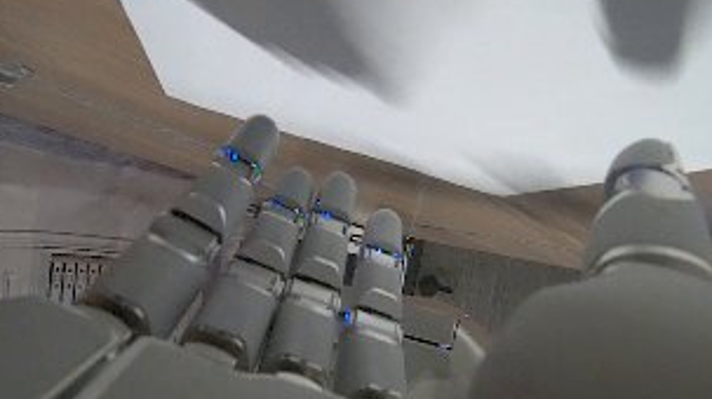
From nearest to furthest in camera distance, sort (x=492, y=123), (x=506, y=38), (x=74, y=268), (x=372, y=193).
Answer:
1. (x=506, y=38)
2. (x=492, y=123)
3. (x=372, y=193)
4. (x=74, y=268)

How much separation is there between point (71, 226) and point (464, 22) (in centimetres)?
63.7

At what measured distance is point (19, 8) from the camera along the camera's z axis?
22.8 centimetres

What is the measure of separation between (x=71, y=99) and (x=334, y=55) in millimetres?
294

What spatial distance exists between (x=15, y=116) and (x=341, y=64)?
1.762 feet

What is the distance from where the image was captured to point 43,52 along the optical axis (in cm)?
29.1

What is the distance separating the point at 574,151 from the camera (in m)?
0.22

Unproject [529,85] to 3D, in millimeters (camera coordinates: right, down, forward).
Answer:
(56, -33, 168)

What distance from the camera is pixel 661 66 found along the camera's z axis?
135 mm

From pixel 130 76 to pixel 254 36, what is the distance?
0.13m

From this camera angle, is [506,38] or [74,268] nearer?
[506,38]

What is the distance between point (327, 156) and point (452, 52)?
209 millimetres

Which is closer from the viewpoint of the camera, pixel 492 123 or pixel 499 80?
pixel 499 80

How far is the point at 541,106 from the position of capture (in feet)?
0.60

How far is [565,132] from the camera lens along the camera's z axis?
20.1 cm

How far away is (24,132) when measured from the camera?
616mm

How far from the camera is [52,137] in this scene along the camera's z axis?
637mm

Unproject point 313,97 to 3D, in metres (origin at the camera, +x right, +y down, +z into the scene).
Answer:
(-0.018, -0.041, 0.242)

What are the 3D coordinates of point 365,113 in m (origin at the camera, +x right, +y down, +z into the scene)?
(0.005, -0.035, 0.246)

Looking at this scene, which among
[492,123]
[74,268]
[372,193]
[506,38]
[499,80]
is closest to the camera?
[506,38]

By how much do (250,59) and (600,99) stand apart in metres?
0.13

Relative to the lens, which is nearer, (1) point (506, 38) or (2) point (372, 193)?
(1) point (506, 38)

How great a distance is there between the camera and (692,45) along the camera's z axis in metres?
0.12
